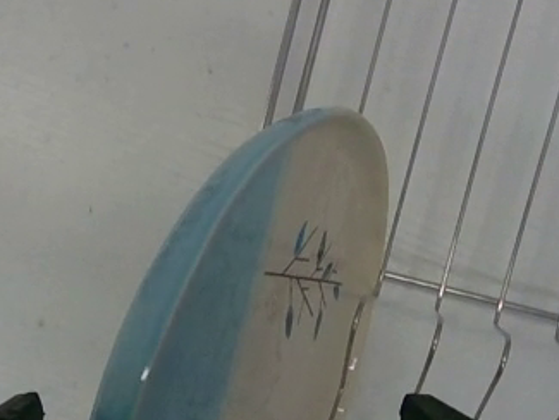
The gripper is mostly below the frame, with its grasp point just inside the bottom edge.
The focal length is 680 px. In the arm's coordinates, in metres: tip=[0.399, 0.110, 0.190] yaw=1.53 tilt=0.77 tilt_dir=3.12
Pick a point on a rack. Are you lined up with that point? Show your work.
Rack: at (554, 52)
Going straight down, the gripper lands at: (232, 322)
Offset right in the image ≈ 0.161 m
Offset up in the image ≈ 0.134 m
Image right, in the arm's axes = (cos(yaw), sin(yaw)) = (cos(1.53), sin(1.53)) = (0.041, 0.999)
Image up, in the arm's axes = (-sin(yaw), cos(yaw)) = (-0.999, 0.041)
Move = offset right × image right + offset up × image up = 0.161 × (0.041, 0.999) + 0.134 × (-0.999, 0.041) = (-0.127, 0.166) m
Goal = tip + move = (0.399, 0.110) + (-0.127, 0.166) = (0.272, 0.276) m
Length of the move = √((-0.127)² + 0.166²) = 0.209 m
Lined up (within 0.02 m)? 0.209 ≥ 0.02, so no
